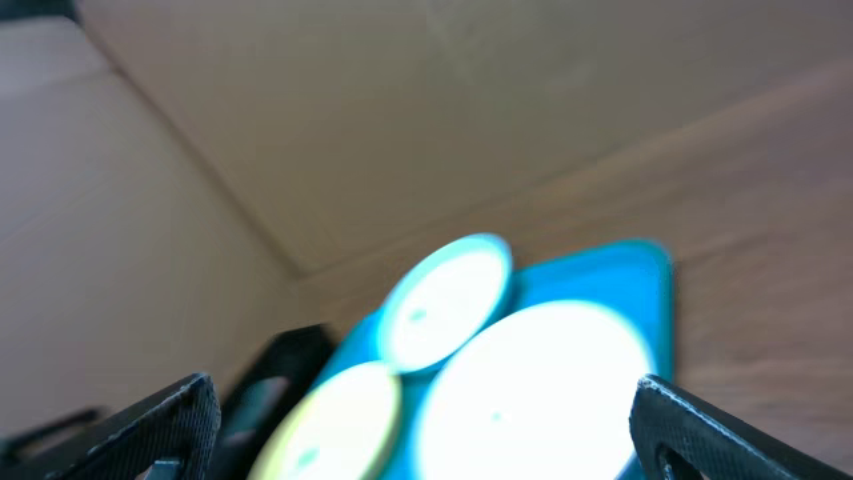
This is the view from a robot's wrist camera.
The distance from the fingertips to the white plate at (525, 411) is two hundred fifty-six millimetres.
